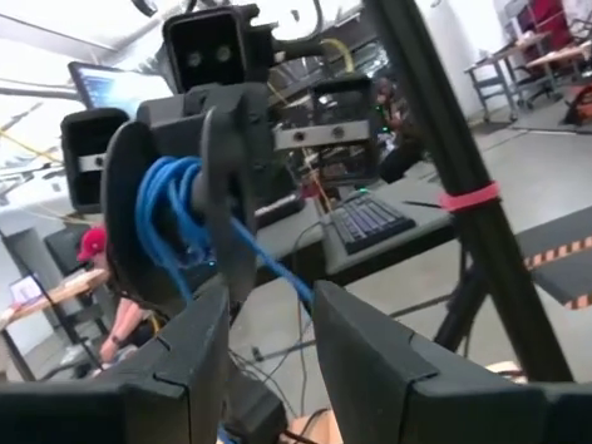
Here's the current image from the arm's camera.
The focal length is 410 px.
The gap from the gripper tips to the small dark two-disc reel @ (216, 208) is around 51 mm.
